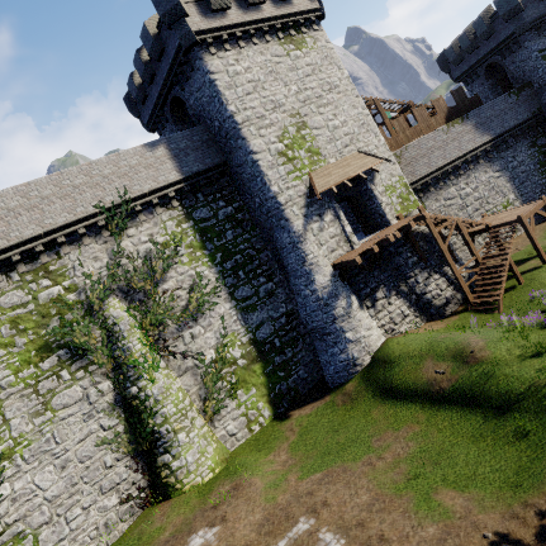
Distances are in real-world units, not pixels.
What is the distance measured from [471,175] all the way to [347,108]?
482 inches

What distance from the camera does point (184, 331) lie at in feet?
69.1

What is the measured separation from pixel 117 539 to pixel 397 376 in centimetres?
1415

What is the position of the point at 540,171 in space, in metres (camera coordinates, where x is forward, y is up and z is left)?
(32.56, 8.17, -20.95)

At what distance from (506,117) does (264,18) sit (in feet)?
68.2

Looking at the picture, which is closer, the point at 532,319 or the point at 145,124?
the point at 532,319

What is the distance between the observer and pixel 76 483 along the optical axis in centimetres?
1799

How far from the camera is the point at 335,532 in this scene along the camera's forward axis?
540 inches

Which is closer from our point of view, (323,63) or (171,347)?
(171,347)

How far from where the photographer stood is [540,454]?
12786mm

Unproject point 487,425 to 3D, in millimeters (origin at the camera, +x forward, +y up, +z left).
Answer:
(14975, -5057, -7226)

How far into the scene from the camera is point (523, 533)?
11.0 m

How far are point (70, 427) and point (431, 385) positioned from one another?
51.3ft

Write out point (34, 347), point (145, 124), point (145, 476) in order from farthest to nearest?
point (145, 124)
point (145, 476)
point (34, 347)

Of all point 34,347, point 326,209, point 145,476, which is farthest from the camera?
point 326,209

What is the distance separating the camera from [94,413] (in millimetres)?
18632

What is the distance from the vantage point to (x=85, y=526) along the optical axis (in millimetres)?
17959

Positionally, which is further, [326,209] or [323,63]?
[323,63]

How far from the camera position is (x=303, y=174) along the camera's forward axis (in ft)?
73.8

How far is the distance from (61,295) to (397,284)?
1815 cm

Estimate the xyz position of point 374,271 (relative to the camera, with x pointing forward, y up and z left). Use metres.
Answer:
(24.32, 0.21, -5.86)

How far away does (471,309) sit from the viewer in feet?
79.0

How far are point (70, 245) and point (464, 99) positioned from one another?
30202 millimetres
